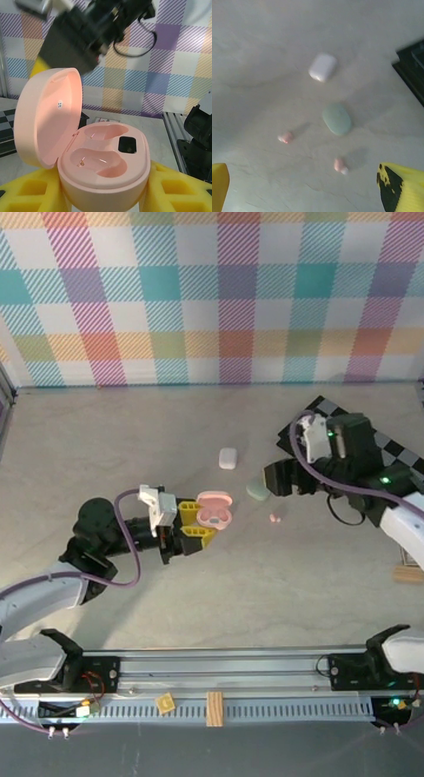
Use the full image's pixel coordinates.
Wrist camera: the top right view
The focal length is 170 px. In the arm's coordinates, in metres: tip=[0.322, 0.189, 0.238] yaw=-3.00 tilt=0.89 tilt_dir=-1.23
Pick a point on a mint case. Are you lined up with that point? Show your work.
Mint case: at (337, 119)
Going straight down, the gripper lands at: (334, 178)
Error right in the picture ≈ 0.015 m
Error up in the picture ≈ 0.095 m
Picture right, in the arm's axes = (cos(yaw), sin(yaw)) = (cos(-3.00), sin(-3.00)) = (-0.990, -0.141)
Picture up, in the arm's axes = (-sin(yaw), cos(yaw)) = (0.141, -0.990)
Move = error right × picture right + error up × picture up = 0.015 × (-0.990, -0.141) + 0.095 × (0.141, -0.990) = (-0.001, -0.096) m
New position = tip + move = (0.322, 0.189) + (-0.001, -0.096) = (0.321, 0.093) m
Distance to move = √((-0.001)² + (-0.096)²) = 0.096 m
Lined up (within 0.02 m)? 0.096 ≥ 0.02, so no
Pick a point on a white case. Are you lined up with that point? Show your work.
White case: at (323, 66)
Going straight down, the gripper lands at: (334, 178)
Error right in the picture ≈ -0.002 m
Error up in the picture ≈ 0.210 m
Picture right, in the arm's axes = (cos(yaw), sin(yaw)) = (cos(-3.00), sin(-3.00)) = (-0.990, -0.141)
Picture up, in the arm's axes = (-sin(yaw), cos(yaw)) = (0.141, -0.990)
Move = error right × picture right + error up × picture up = -0.002 × (-0.990, -0.141) + 0.210 × (0.141, -0.990) = (0.032, -0.208) m
New position = tip + move = (0.322, 0.189) + (0.032, -0.208) = (0.354, -0.019) m
Distance to move = √(0.032² + (-0.208)²) = 0.210 m
Lined up (within 0.02 m)? 0.210 ≥ 0.02, so no
